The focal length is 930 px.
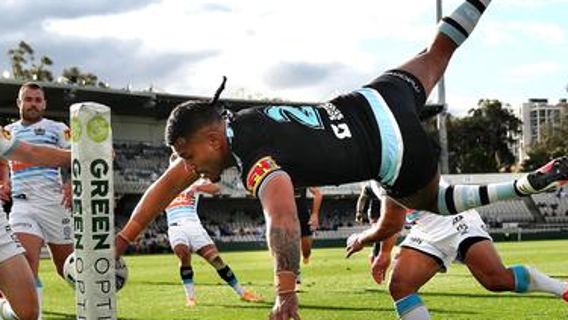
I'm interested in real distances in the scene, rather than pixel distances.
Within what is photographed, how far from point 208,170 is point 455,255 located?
9.44 ft

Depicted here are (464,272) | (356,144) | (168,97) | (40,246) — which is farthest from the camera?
(168,97)

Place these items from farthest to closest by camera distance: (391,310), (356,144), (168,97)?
(168,97) > (391,310) > (356,144)

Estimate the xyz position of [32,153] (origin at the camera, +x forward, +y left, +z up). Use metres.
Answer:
(6.74, 1.85, 0.04)

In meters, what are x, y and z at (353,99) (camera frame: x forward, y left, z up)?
(5.75, -0.43, 0.37)

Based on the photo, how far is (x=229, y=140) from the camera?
16.5 ft

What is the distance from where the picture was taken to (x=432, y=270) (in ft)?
23.0

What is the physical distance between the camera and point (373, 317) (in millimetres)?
10650

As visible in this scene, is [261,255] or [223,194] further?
[223,194]

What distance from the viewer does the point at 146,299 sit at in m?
15.0

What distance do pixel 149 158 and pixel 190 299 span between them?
53886mm

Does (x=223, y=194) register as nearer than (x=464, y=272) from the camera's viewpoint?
No

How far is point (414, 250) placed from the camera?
7138mm

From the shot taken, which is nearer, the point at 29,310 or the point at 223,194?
the point at 29,310

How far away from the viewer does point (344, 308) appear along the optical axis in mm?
12029

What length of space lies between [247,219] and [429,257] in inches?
2439

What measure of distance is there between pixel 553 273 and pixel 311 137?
14.9 m

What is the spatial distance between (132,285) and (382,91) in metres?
13.8

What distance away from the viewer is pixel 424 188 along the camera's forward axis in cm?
611

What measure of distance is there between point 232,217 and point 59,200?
2314 inches

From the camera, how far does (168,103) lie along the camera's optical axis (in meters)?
65.7

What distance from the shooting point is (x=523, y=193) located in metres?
6.28

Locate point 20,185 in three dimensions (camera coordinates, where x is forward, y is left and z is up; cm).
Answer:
(984, 283, -28)
